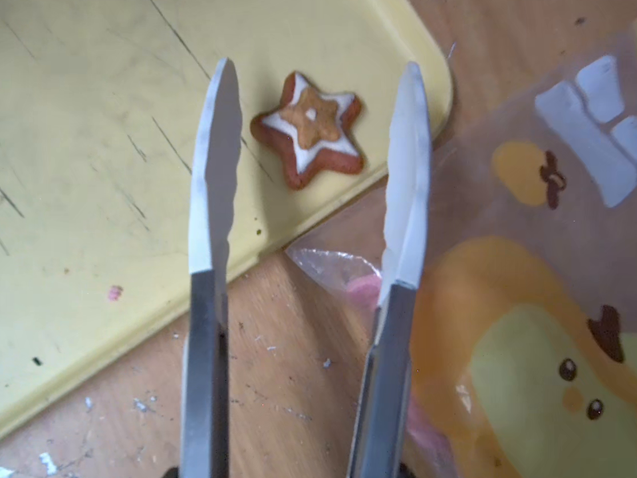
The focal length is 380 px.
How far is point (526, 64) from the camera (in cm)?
20.1
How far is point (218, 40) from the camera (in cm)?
18.3
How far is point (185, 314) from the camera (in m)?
0.165
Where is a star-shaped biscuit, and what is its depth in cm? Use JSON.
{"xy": [313, 130], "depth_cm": 16.9}
